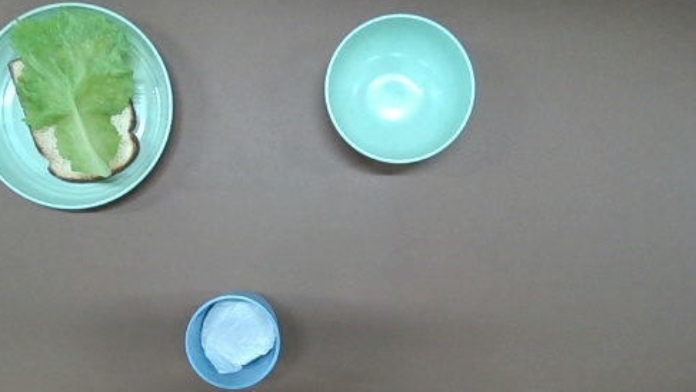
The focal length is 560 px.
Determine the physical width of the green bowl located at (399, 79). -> 0.133 m
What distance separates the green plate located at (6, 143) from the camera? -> 0.546 m
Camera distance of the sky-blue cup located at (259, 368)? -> 0.486 m
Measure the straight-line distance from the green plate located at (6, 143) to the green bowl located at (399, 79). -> 0.391 m
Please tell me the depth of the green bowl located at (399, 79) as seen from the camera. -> 0.532 m
